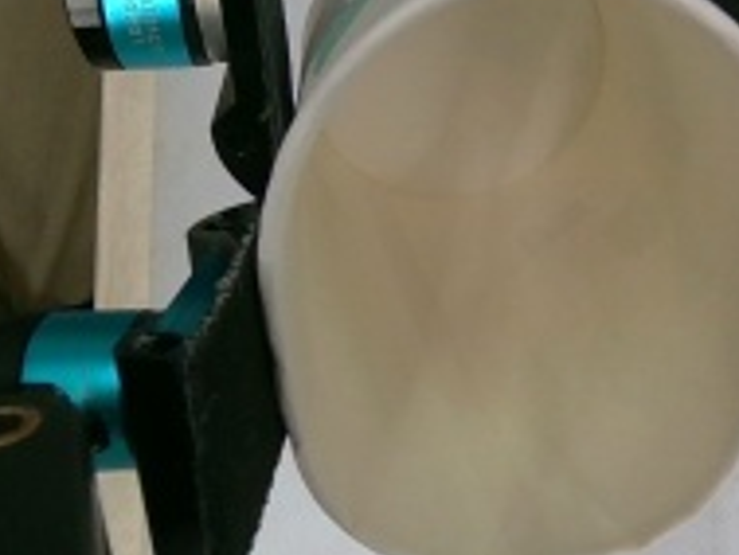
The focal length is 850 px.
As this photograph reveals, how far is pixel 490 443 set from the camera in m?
0.10

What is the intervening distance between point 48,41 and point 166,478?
0.953ft

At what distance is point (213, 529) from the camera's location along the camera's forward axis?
7.6cm

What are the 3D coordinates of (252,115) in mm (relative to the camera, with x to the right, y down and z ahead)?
(-15, -21, 111)

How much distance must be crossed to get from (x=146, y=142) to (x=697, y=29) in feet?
0.55

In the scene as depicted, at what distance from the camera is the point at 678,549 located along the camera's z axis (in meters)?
0.21

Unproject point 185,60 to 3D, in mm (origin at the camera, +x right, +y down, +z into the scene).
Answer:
(-22, -27, 110)

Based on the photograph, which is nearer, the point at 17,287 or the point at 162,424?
the point at 162,424

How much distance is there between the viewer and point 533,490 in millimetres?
100

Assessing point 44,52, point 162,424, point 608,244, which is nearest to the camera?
point 162,424

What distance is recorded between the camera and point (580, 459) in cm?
10.1

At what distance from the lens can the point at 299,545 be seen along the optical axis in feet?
0.68

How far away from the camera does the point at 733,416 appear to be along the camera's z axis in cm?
9.3

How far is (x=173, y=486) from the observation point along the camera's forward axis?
7.4 centimetres

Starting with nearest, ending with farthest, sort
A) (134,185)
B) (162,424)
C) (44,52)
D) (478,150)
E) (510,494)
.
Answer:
(162,424) → (510,494) → (478,150) → (134,185) → (44,52)

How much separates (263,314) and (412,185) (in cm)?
7.0

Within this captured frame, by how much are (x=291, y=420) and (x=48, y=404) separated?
0.091 feet

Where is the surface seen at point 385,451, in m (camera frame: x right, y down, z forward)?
(0.002, 0.020, 0.099)

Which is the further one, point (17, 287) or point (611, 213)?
point (17, 287)

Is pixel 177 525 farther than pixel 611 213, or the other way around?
pixel 611 213

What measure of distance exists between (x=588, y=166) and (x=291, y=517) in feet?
0.40

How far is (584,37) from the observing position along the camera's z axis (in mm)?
130
